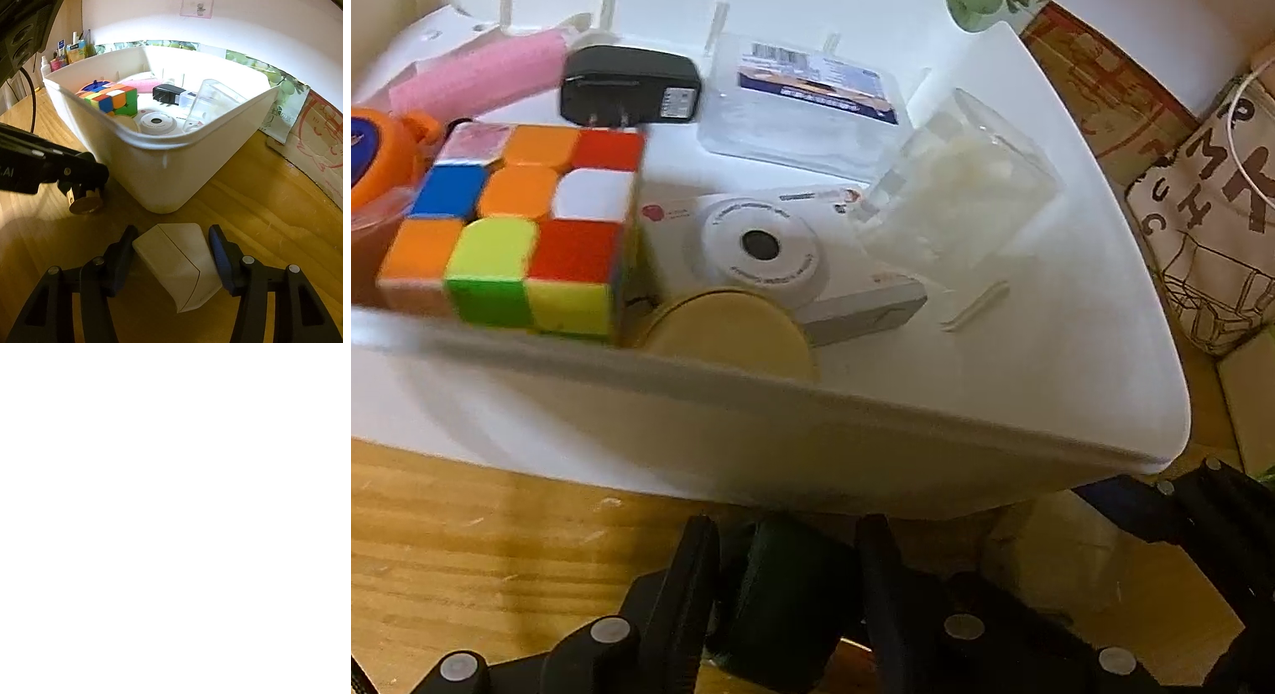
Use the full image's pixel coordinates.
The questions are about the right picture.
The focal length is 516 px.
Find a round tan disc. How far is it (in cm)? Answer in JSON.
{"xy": [732, 342], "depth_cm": 12.3}
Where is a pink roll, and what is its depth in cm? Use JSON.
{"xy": [479, 74], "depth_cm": 15.5}
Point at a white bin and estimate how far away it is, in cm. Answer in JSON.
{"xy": [696, 419], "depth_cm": 7.3}
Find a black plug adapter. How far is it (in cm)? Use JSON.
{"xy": [630, 83], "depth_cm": 17.0}
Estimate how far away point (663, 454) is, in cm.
9.4
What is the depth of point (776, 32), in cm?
21.4
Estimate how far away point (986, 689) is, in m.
0.062
